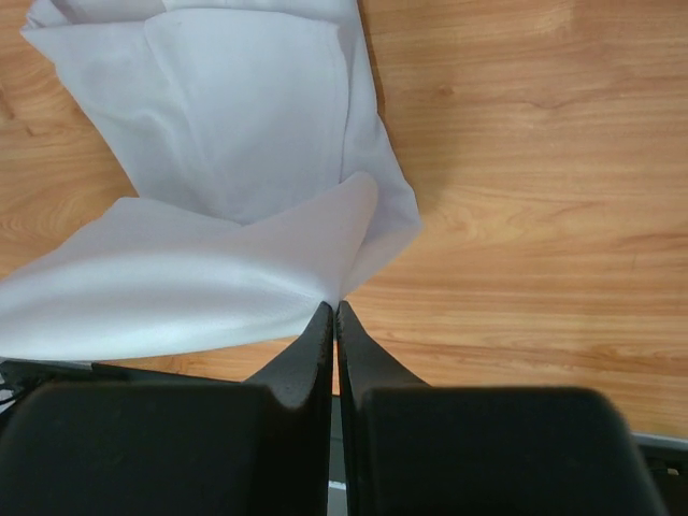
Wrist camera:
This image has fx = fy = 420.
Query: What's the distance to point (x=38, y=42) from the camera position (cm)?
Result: ~30.0 cm
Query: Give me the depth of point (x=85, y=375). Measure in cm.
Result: ~48.3 cm
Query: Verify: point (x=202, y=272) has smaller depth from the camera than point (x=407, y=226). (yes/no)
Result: yes
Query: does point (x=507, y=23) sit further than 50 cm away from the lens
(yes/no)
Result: no
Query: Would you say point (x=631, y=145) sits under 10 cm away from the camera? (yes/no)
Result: no
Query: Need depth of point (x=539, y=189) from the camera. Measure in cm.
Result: ~26.5 cm
